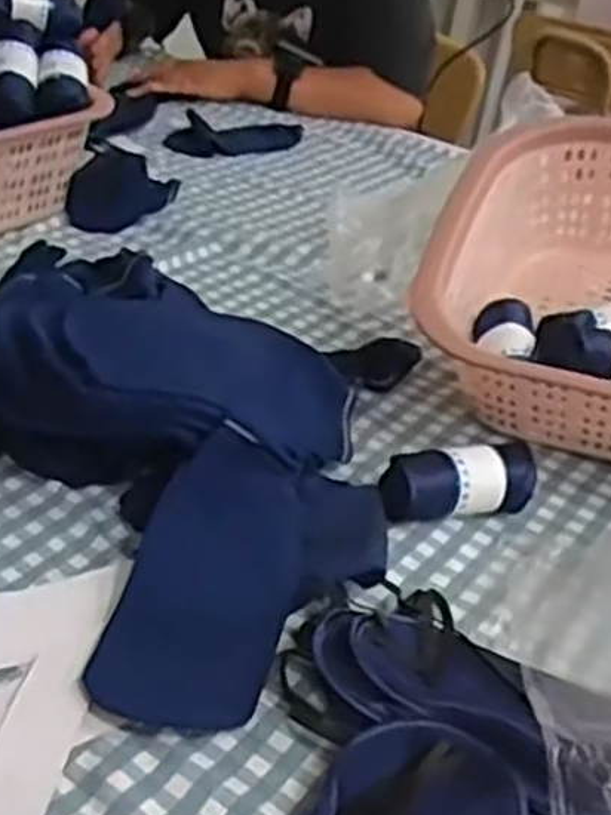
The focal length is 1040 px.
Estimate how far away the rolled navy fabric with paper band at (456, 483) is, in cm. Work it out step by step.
Opposite edges: (378, 490), (537, 476)
Physical span ≈ 9.8 cm
Span in pixels = √((537 − 378)² + (490 − 476)²) = 160 px
Depth = focal length × physical span ÷ span in pixels = 1040 × 9.8 ÷ 160 = 63.7 cm
